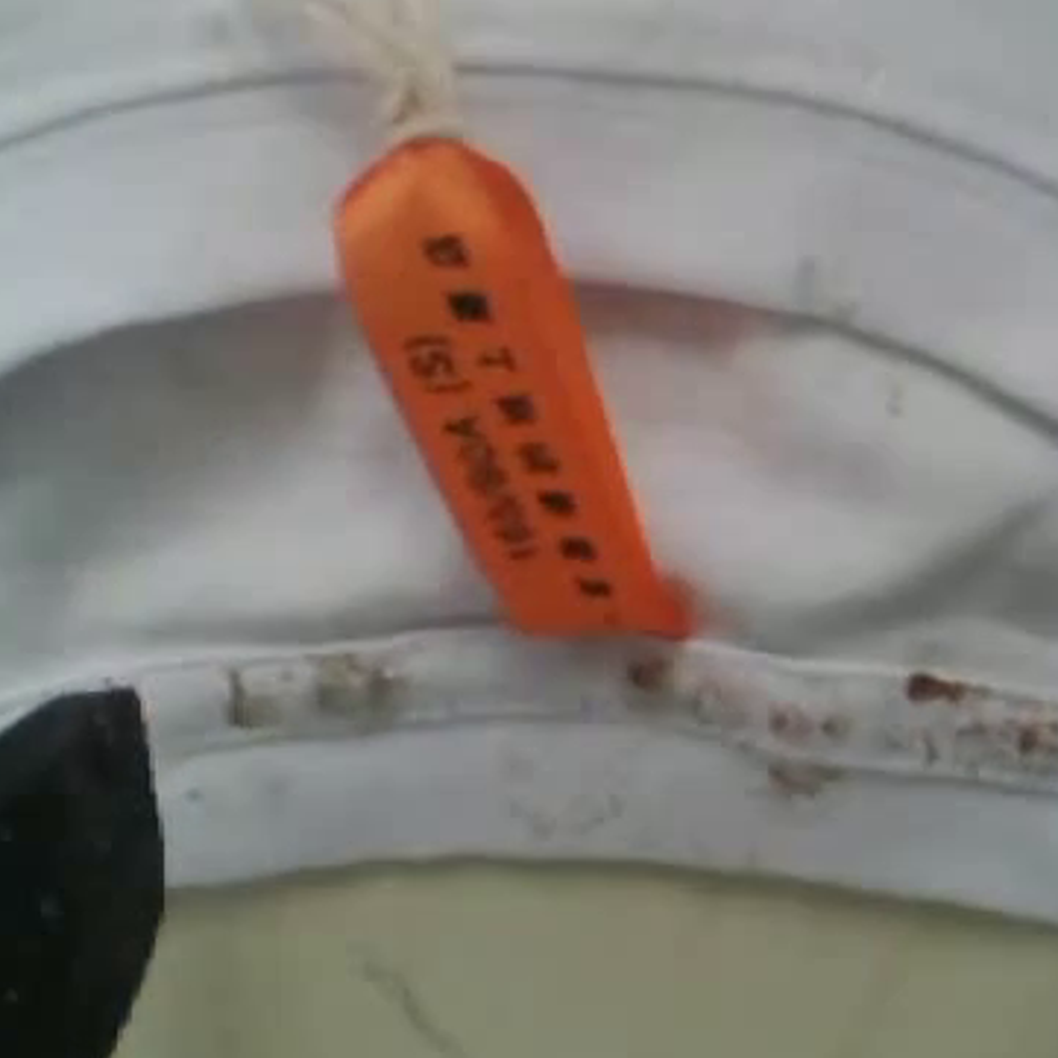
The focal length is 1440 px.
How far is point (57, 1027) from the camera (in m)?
0.103
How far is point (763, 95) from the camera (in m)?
0.126
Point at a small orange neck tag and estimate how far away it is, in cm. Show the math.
Location: (485, 391)
Edge pixels: (417, 444), (589, 369)
Span in pixels = √((589 - 417)² + (444 - 369)²) = 188 px
Real span ≈ 1.6 cm
Distance from the camera = focal length · real span / span in pixels = 1440 · 1.6 / 188 = 12.3 cm
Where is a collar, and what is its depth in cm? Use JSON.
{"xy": [704, 775], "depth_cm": 14.7}
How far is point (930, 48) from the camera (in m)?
0.124
